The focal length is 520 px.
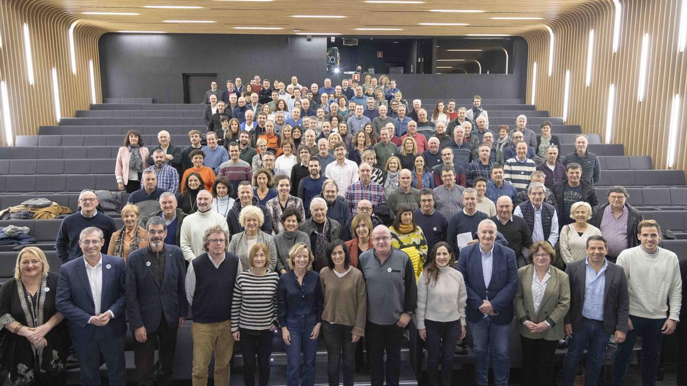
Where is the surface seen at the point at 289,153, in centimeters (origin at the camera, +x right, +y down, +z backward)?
(-62, -46, -594)

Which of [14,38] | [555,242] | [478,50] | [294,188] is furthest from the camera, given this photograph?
[478,50]

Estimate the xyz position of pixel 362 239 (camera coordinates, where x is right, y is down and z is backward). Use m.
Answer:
(0.14, 0.36, -3.91)

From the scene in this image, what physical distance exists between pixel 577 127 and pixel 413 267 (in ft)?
25.1

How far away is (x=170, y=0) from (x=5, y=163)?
3.68 meters

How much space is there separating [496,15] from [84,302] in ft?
29.9

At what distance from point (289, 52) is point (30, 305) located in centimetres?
1091

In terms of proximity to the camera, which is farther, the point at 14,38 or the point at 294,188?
the point at 14,38

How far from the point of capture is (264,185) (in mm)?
4828

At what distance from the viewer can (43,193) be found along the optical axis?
6945mm

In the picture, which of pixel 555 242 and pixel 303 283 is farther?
pixel 555 242

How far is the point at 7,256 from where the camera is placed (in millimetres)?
4816

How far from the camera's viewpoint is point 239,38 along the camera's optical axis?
1333 centimetres

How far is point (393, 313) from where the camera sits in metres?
3.58

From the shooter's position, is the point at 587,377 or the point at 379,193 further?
the point at 379,193

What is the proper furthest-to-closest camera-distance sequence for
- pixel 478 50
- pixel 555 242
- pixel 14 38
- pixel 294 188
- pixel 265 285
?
pixel 478 50
pixel 14 38
pixel 294 188
pixel 555 242
pixel 265 285

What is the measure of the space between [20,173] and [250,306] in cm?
587

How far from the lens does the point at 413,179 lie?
5.36m

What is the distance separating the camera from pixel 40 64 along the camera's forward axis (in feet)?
31.5

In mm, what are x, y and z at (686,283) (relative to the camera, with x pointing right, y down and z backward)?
(2524, 670, -3795)

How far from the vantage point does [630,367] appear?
4293 millimetres

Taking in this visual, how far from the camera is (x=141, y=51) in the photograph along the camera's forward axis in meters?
13.1

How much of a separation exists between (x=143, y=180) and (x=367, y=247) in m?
2.18
